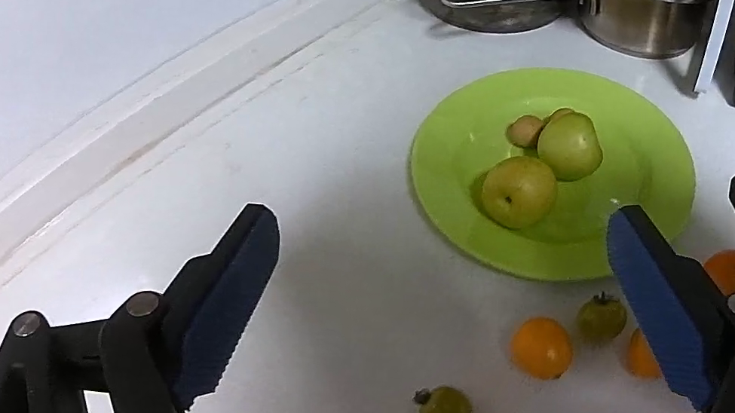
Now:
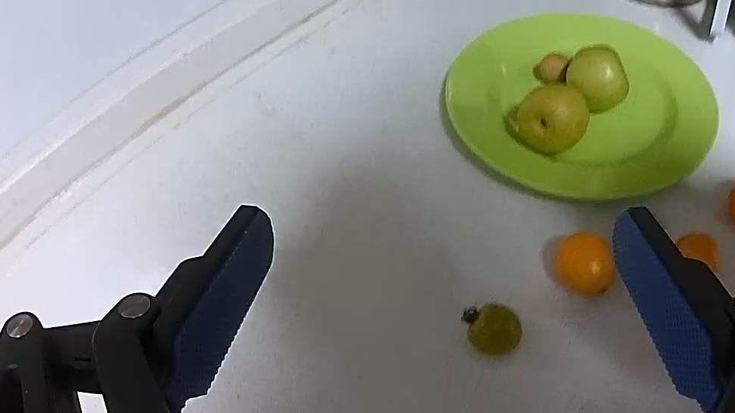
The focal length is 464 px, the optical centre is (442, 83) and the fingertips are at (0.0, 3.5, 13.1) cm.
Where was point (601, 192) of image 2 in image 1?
[565, 272]
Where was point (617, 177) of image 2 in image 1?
[583, 253]
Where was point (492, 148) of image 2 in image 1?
[456, 223]
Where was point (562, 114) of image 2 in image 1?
[528, 191]
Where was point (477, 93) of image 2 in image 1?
[445, 157]
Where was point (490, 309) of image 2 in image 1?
[442, 392]
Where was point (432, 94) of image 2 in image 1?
[401, 154]
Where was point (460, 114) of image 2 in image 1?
[426, 182]
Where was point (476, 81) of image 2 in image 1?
[445, 143]
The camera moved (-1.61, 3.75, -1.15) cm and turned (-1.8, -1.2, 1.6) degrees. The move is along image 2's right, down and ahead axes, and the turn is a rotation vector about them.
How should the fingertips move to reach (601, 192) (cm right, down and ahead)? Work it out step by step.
Same point in image 1: (565, 272)
Lens distortion: too large to triangulate
Depth by eye ≈ 27.3 cm
Right of the camera ≈ 10.0 cm
Down from the camera ≈ 6.8 cm
Offset = (right, down, depth) - fingertips = (10.0, 6.8, 27.3) - (0.0, 3.5, 13.1) = (10.0, 3.3, 14.2) cm
Between the fingers? no
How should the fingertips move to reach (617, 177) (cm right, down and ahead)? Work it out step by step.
Same point in image 1: (583, 253)
Lens distortion: too large to triangulate
Depth by eye ≈ 28.6 cm
Right of the camera ≈ 11.5 cm
Down from the camera ≈ 6.2 cm
Offset = (right, down, depth) - fingertips = (11.5, 6.2, 28.6) - (0.0, 3.5, 13.1) = (11.5, 2.7, 15.5) cm
Between the fingers? no
